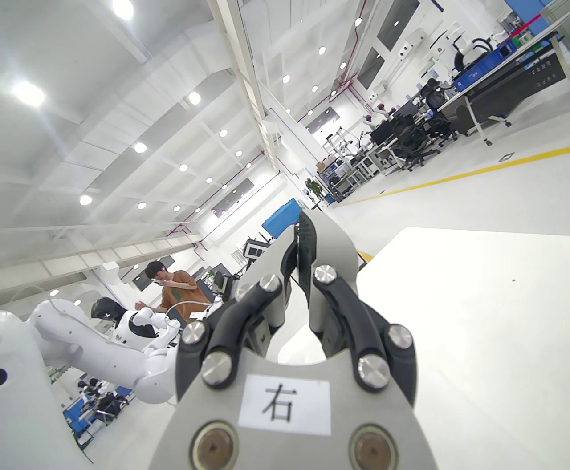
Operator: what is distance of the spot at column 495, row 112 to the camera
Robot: 2.47 meters
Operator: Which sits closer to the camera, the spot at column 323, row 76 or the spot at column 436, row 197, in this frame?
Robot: The spot at column 436, row 197
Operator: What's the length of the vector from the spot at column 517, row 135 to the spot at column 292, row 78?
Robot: 4.52 meters
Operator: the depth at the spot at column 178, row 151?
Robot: 4.49 meters
